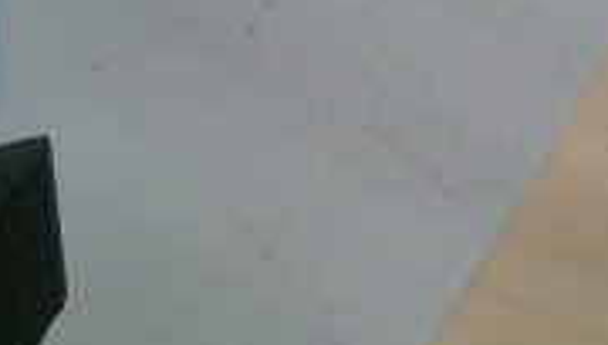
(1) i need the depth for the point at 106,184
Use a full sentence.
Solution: The camera's distance to the point at 106,184 comes out to 26.9cm.
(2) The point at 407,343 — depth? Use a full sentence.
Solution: From the lens, the point at 407,343 is about 27.7cm away.
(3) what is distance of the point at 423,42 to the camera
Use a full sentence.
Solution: The point at 423,42 is at a depth of 26.9cm.
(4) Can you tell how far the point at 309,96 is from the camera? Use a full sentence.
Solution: The camera's distance to the point at 309,96 comes out to 26.9cm.
